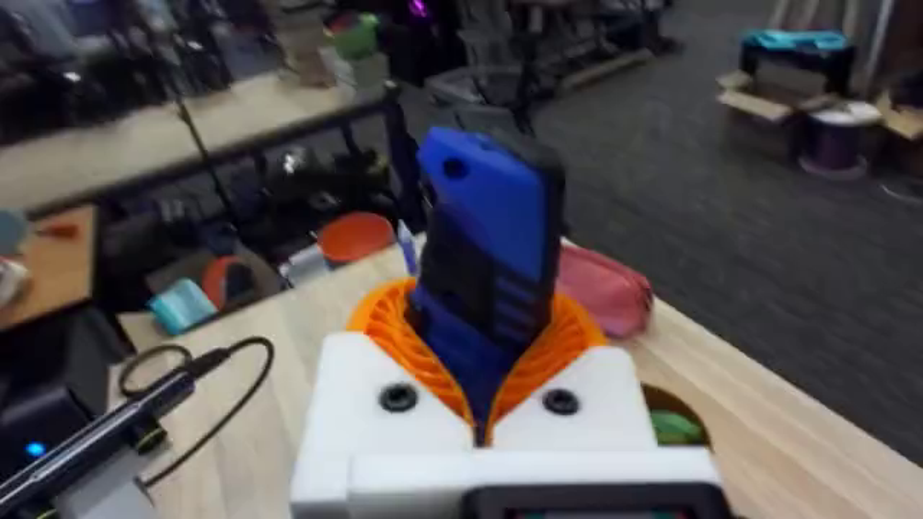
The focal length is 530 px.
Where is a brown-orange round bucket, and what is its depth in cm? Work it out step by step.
Pixel: (356, 235)
Endpoints: (321, 251), (387, 221)
Span in pixels = √((387 - 321)² + (251 - 221)²) = 72 px
True span ≈ 14.5 cm
Depth = focal length · true span / span in pixels = 530 · 14.5 / 72 = 106.7 cm
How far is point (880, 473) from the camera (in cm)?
53.5
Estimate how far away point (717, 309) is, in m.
2.103
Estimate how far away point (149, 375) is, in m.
0.786
